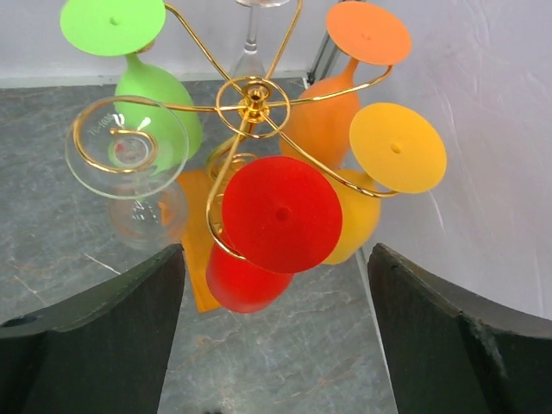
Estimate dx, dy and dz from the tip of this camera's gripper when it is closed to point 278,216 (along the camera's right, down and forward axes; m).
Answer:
(0.001, -0.011, 0.078)

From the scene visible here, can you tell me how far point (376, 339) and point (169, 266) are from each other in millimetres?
507

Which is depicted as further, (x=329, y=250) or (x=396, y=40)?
(x=396, y=40)

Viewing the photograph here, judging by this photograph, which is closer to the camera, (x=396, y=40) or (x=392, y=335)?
(x=392, y=335)

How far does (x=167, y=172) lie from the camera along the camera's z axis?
9.03 inches

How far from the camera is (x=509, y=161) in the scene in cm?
35.9

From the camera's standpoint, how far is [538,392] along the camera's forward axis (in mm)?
55

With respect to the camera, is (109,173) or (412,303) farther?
(109,173)

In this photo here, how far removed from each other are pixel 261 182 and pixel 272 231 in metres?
0.033

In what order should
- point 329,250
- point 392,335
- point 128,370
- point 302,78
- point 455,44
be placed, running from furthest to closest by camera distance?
point 302,78, point 455,44, point 329,250, point 392,335, point 128,370

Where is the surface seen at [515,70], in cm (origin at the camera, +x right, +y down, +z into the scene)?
(22.3, -12.8, 34.3)

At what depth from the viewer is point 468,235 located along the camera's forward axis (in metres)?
0.421

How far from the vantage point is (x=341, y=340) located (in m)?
0.551

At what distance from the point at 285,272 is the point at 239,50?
0.554m

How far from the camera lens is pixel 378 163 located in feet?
0.842

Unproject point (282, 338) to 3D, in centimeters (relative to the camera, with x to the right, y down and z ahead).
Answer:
(0.9, 18.9, 53.5)

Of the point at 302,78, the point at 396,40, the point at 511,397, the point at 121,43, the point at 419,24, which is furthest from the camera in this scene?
the point at 302,78

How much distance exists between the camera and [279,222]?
0.226 meters

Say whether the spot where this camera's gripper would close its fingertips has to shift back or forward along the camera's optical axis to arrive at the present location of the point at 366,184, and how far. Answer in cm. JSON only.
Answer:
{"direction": "forward", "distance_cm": 12.2}

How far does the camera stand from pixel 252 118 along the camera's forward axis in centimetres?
28.3

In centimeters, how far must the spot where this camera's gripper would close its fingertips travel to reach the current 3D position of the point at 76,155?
14.6

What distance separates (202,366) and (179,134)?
36.6 centimetres

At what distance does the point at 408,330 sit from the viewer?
0.103m

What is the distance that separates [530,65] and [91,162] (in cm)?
36.6

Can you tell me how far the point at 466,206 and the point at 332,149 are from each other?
172 millimetres

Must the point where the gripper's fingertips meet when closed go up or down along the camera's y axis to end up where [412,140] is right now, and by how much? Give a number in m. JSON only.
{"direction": "up", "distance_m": 0.066}

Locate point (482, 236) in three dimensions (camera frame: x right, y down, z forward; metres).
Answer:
(0.225, 0.032, 0.401)
